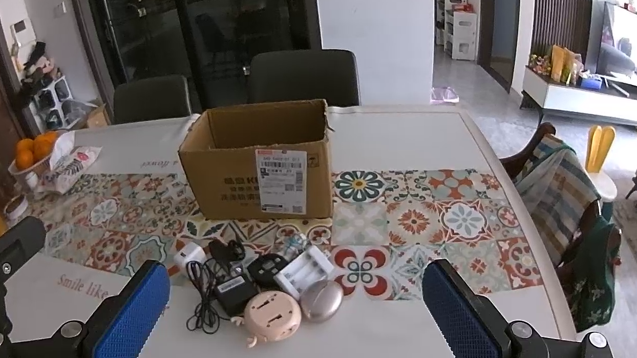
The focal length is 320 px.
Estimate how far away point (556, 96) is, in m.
1.753
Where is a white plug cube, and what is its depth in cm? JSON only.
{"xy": [188, 259], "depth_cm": 43.9}
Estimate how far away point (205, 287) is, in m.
0.436
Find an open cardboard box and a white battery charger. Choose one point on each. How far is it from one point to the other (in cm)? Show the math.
Open cardboard box: at (259, 164), depth ≈ 47.1 cm
White battery charger: at (306, 271), depth ≈ 43.0 cm
Gap across the image ≈ 16.6 cm
Depth gap = 47.1 - 43.0 = 4.1 cm
Total distance = sqrt(gap across the image^2 + depth gap^2) = sqrt(16.6^2 + 4.1^2) = 17.1 cm
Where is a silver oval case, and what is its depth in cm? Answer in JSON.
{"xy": [322, 299], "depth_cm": 37.9}
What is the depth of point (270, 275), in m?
0.424
